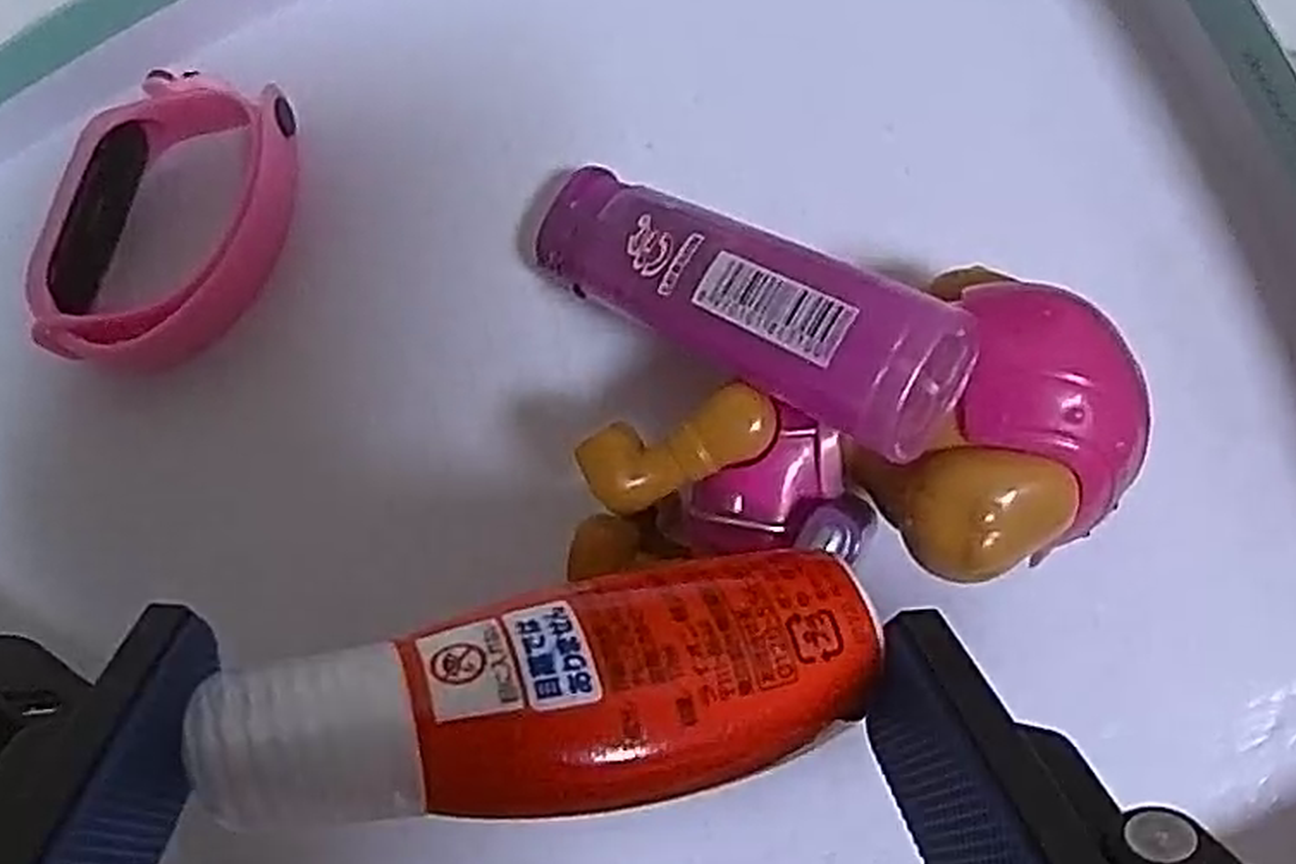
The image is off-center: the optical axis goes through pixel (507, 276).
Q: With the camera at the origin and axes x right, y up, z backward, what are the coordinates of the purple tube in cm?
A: [4.1, -0.2, -12.5]
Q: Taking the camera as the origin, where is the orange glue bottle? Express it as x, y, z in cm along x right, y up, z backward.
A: [1.8, -3.5, -10.7]
